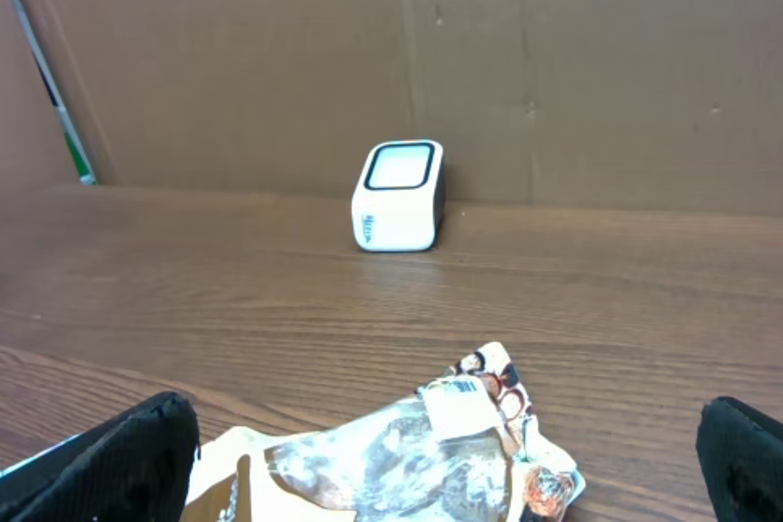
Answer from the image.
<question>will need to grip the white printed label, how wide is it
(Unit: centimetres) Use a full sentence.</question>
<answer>From the image, the width of the white printed label is estimated at 3.7 cm.</answer>
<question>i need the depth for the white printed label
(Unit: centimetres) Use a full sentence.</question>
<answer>The z-distance from the camera to the white printed label is 30.9 cm.</answer>
